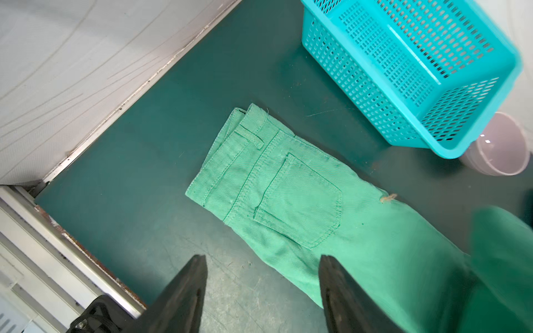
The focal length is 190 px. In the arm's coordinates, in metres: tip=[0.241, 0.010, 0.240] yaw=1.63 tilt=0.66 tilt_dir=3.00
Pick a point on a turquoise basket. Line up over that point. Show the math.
Turquoise basket: at (360, 94)
Going straight down, the gripper lands at: (245, 221)
Gap right in the image ~ 0.200 m
Gap up in the image ~ 0.204 m
Image right, in the arm's axes = (cos(yaw), sin(yaw)) = (cos(1.63), sin(1.63)) = (-0.059, 0.998)
Image up, in the arm's axes = (-sin(yaw), cos(yaw)) = (-0.998, -0.059)
Move = gap right * image right + gap up * image up = 0.200 * (-0.059, 0.998) + 0.204 * (-0.998, -0.059) = (-0.215, 0.188) m
Goal = tip + move = (0.241, 0.010) + (-0.215, 0.188) = (0.026, 0.198) m
Distance to move = sqrt((-0.215)**2 + 0.188**2) = 0.286 m
Lined up before moving (within 0.02 m)? 0.286 >= 0.02, so no
